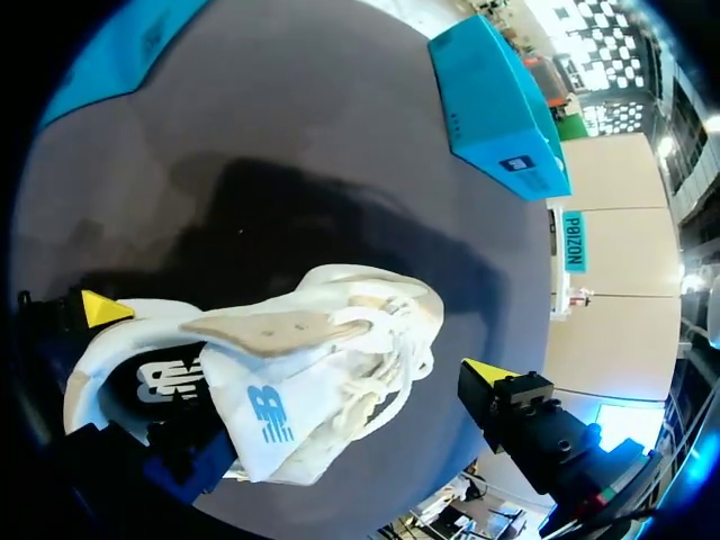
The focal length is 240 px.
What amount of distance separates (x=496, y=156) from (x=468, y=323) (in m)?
0.266

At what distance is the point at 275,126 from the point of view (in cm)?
16.3

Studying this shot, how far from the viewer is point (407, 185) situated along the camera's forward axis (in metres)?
0.255

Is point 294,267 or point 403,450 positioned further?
point 403,450

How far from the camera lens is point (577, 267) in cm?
114.8

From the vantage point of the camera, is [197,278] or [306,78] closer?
[197,278]

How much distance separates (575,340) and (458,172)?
1948mm

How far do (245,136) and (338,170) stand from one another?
0.092 meters

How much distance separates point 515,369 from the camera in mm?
494

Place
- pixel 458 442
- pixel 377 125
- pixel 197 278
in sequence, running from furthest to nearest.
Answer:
pixel 458 442
pixel 377 125
pixel 197 278

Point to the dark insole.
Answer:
(159, 384)

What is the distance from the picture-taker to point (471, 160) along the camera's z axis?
1.075 ft

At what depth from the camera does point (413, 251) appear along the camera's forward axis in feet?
0.856

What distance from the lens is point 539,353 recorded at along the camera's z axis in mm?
649

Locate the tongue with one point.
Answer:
[271, 411]

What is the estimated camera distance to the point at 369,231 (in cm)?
22.5

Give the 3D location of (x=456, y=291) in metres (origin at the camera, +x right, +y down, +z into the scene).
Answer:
(0.110, 0.021, 0.311)

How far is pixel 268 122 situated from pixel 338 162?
0.256 ft

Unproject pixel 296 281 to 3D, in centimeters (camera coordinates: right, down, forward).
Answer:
(-6.4, 0.4, 18.4)

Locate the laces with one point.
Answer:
(388, 360)
